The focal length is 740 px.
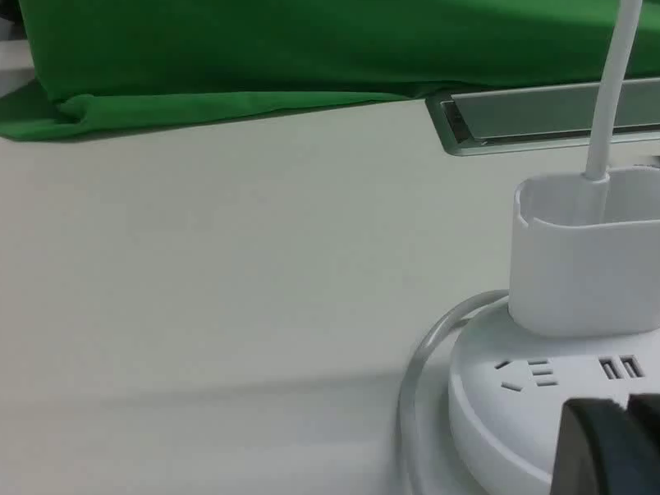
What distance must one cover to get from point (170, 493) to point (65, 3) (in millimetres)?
446

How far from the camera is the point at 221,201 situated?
0.51 meters

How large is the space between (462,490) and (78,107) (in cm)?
48.7

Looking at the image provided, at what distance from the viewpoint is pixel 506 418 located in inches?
11.03

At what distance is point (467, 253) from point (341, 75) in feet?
0.86

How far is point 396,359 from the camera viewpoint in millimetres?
359

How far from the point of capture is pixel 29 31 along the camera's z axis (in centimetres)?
61.6

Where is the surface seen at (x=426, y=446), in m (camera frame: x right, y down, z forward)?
(0.040, 0.084, 0.308)

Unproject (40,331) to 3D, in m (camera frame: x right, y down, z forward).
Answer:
(-0.157, 0.046, 0.404)

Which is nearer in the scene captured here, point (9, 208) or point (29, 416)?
point (29, 416)

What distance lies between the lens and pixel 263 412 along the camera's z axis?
336 millimetres

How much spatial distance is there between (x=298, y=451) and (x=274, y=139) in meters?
0.32

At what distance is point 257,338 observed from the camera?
0.38 metres

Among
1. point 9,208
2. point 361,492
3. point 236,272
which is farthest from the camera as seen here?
point 9,208

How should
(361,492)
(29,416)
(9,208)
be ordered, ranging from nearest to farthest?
(361,492) → (29,416) → (9,208)

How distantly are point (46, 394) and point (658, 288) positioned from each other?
0.927ft

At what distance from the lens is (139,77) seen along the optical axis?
25.25 inches

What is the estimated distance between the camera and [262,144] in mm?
580

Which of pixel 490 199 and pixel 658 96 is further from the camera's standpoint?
pixel 658 96

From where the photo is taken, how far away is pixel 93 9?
60.6cm

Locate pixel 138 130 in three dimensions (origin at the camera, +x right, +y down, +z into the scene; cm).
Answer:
(-15.9, -9.8, 62.2)

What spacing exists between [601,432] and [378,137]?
0.48 meters

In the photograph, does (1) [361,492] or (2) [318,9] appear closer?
(1) [361,492]
